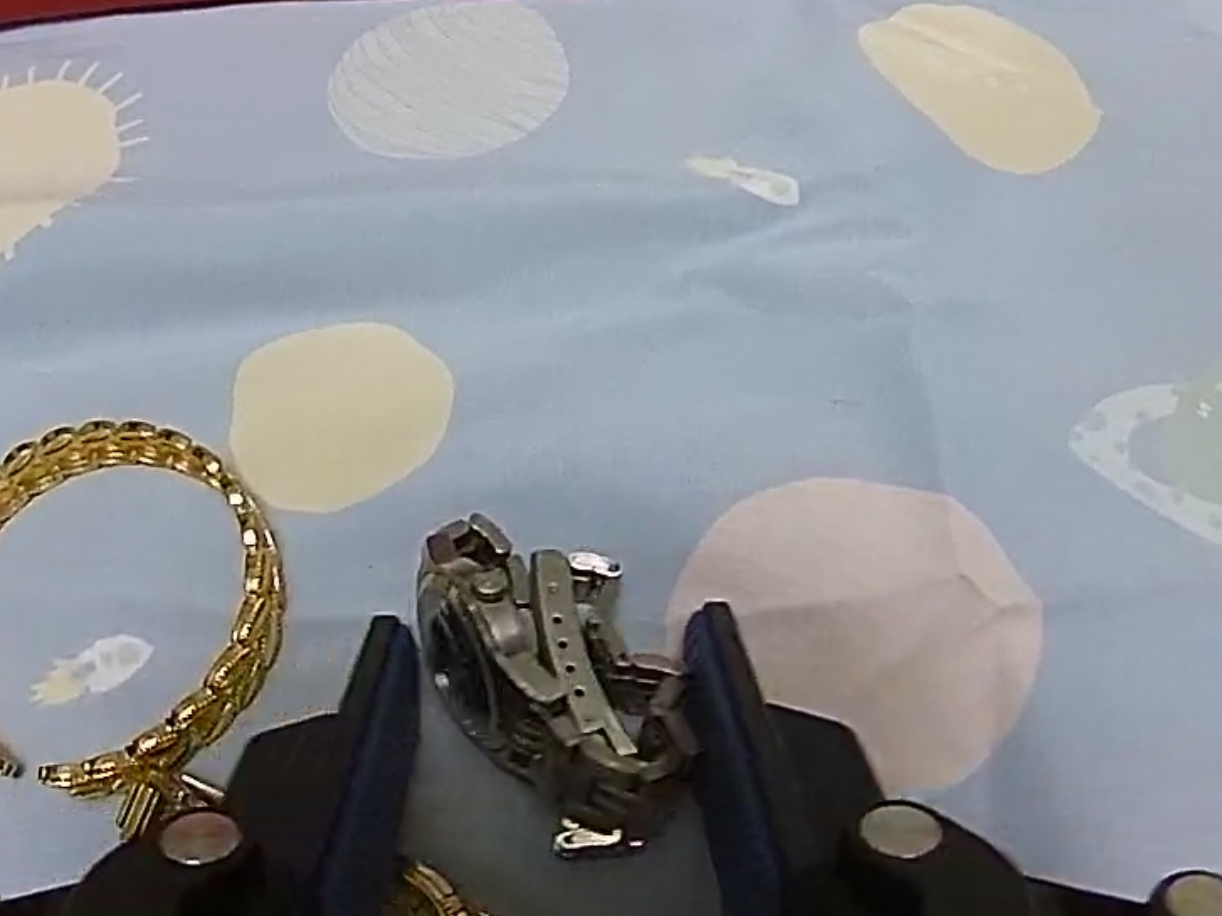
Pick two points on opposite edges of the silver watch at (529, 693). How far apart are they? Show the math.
True span ≈ 2.2 cm
Opposite edges: (463, 730), (625, 641)
Apparent span = sqrt((625 - 463)^2 + (730 - 641)^2) = 185 px
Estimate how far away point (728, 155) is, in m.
0.172
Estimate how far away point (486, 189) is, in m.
0.172
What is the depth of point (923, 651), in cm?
12.2
